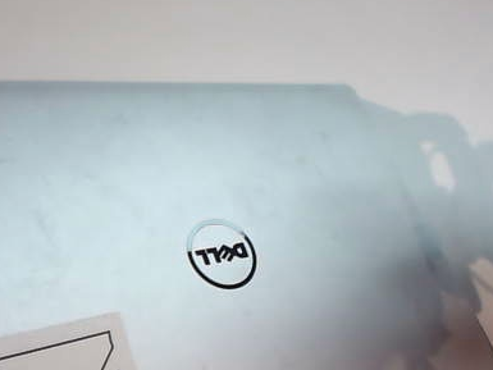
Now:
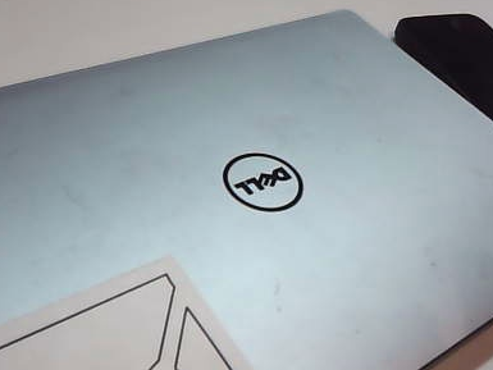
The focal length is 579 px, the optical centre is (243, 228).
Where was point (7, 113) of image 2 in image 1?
[0, 112]
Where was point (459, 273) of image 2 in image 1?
out of view
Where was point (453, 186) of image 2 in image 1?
[382, 302]
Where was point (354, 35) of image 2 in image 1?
[346, 116]
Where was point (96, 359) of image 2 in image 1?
out of view
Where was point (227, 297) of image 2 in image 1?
[156, 368]
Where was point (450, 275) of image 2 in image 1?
out of view
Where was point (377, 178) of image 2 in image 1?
[321, 277]
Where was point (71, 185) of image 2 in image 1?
[43, 211]
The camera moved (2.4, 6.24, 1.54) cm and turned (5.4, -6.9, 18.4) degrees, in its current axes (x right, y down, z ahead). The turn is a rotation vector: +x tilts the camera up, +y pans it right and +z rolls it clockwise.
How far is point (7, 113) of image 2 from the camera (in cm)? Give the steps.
Match in image 1: (0, 112)
Lens distortion: small
With the camera's turn undone = (0, 112) rotated by (-5.4, 6.9, -18.4) degrees = (65, 238)
Shift in y = 238 - 113 = 125 px
Pixels from centre = 238 - 228 = 10 px
Depth = (focal length × move down - pixels from centre × move ahead) / shift = (579 × 6.24 - 10 × 1.54) / 125 = (3612.96 - 15.4) / 125 = 3597.56 / 125 = 28.8 cm
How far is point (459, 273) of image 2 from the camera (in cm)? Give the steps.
Match in image 1: out of view, so can't triangulate
Estimated depth ≈ 26.9 cm
